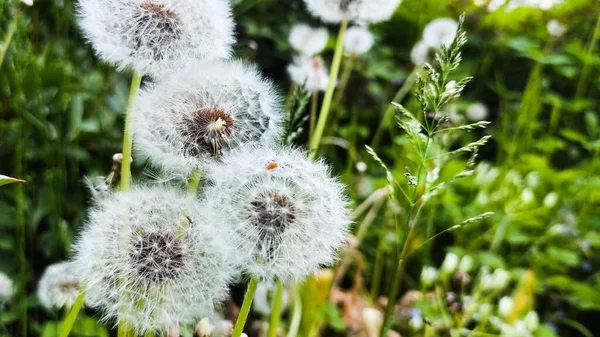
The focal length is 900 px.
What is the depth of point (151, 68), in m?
0.267
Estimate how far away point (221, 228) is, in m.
0.251
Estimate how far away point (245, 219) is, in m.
0.255
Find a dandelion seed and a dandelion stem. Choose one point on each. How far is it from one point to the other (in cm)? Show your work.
Dandelion seed: pixel (204, 114), depth ≈ 26.8 cm
Dandelion stem: pixel (329, 90), depth ≈ 35.0 cm
Difference in the image plane ≈ 4.2 cm
Depth difference = 35.0 - 26.8 = 8.2 cm
Total distance = √(difference in the image plane² + depth difference²) = √(4.2² + 8.2²) = 9.2 cm
